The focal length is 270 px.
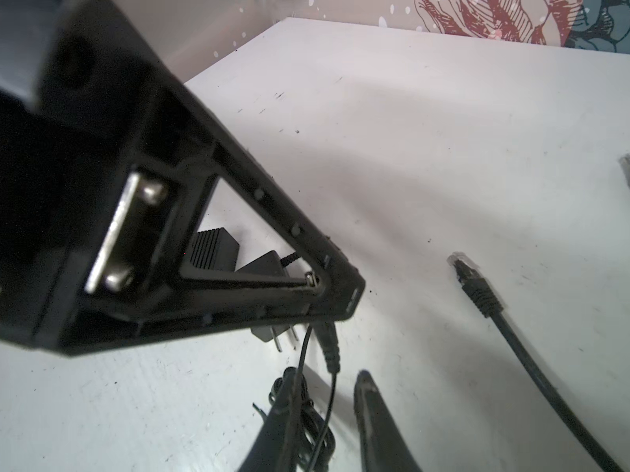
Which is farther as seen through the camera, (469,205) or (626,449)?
(469,205)

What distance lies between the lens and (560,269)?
0.167 metres

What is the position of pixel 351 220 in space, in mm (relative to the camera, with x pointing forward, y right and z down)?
(233, 32, -13)

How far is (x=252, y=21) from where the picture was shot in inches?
23.47

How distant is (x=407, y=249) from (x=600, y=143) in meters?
0.185

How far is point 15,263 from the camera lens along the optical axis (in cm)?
5.7

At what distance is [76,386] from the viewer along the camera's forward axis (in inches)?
8.48

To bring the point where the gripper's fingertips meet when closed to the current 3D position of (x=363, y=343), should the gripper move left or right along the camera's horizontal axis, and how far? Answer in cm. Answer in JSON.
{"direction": "right", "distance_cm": 2.9}

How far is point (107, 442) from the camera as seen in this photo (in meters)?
0.186

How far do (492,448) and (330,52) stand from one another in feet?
1.588

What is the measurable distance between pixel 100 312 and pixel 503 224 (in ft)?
0.763

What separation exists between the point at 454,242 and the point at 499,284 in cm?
4.0

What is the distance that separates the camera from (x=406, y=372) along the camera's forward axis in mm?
160

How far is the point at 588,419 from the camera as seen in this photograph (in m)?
0.127

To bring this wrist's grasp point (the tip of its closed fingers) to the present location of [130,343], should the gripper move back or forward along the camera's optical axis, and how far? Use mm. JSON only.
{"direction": "back", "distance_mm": 28}

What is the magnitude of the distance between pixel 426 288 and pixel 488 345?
0.047m

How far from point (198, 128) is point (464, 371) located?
17.5cm

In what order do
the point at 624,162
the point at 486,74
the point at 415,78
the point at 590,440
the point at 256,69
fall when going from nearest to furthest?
the point at 590,440 < the point at 624,162 < the point at 486,74 < the point at 415,78 < the point at 256,69

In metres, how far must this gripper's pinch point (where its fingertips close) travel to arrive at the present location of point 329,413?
0.074

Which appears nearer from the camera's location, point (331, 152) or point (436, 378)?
point (436, 378)

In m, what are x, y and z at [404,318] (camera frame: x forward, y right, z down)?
(0.177, 0.061, 0.052)

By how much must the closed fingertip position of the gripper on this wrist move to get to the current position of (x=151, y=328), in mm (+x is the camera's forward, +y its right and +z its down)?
(-25, -45, -27)

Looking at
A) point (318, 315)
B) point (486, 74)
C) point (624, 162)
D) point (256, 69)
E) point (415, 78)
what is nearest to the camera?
point (318, 315)

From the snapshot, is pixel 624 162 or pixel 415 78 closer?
pixel 624 162

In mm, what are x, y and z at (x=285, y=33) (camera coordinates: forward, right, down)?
(525, -57, -378)

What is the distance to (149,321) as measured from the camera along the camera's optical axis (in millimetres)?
70

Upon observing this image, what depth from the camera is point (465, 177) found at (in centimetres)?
22.6
